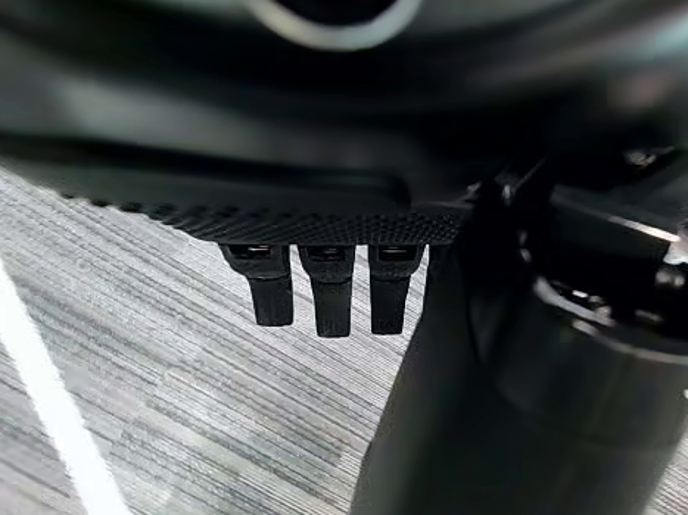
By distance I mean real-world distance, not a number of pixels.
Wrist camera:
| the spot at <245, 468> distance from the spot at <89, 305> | 0.28 m |
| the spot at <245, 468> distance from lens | 0.56 m |
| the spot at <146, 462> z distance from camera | 0.55 m |
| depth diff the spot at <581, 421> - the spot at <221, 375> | -0.53 m |
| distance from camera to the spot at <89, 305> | 0.60 m |
